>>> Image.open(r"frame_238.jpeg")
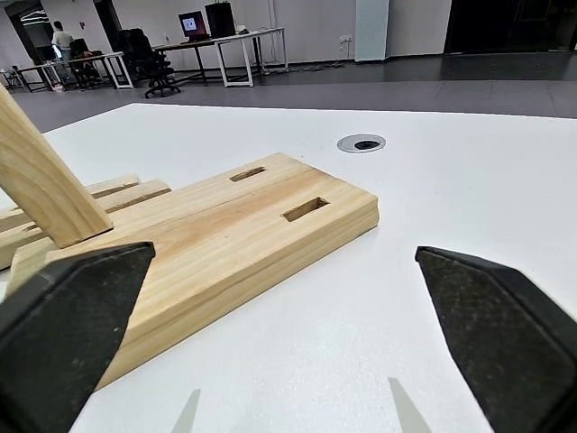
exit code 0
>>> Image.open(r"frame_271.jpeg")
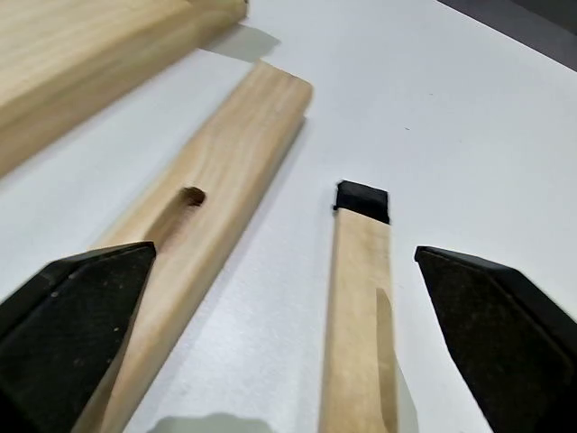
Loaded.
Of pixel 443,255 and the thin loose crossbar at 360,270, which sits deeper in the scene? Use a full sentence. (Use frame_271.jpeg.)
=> As for pixel 443,255 and the thin loose crossbar at 360,270, the farther away is the thin loose crossbar at 360,270.
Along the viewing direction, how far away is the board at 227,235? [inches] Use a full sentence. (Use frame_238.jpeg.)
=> Measured from the camera, the board at 227,235 is 7.3 inches away.
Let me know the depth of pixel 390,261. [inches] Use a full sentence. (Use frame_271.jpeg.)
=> In camera coordinates, pixel 390,261 has a depth of 4.8 inches.
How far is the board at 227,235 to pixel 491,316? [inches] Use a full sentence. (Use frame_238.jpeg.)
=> The Euclidean distance from the board at 227,235 to pixel 491,316 measures 6.0 inches.
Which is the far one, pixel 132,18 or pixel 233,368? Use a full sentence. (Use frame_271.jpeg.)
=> Measured from the camera, the farther of pixel 132,18 and pixel 233,368 is pixel 132,18.
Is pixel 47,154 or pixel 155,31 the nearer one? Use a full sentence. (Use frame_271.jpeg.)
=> The nearer to the camera, of pixel 47,154 and pixel 155,31, is pixel 47,154.
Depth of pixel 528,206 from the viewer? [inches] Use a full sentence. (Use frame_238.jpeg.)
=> The depth of pixel 528,206 is 8.2 inches.
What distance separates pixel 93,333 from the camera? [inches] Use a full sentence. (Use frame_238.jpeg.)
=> The distance between the lens and pixel 93,333 is 2.7 inches.
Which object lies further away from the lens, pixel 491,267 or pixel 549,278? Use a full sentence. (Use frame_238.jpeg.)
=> Of pixel 491,267 and pixel 549,278, the more remote from the camera is pixel 549,278.
